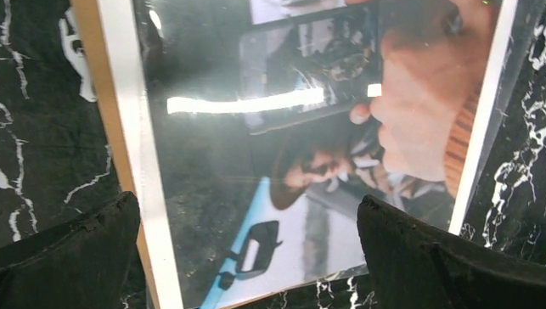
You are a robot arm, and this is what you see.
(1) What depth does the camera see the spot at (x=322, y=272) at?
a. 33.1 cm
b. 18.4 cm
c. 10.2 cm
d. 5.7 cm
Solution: a
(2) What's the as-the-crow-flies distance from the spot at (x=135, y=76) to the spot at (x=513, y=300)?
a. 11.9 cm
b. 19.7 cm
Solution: b
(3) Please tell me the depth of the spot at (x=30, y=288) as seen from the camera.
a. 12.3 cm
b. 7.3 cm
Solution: b
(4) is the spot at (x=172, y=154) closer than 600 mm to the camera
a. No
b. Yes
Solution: b
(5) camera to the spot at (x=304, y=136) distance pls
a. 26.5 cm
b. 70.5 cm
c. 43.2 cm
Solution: a
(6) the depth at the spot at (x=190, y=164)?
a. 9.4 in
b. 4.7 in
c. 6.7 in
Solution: a
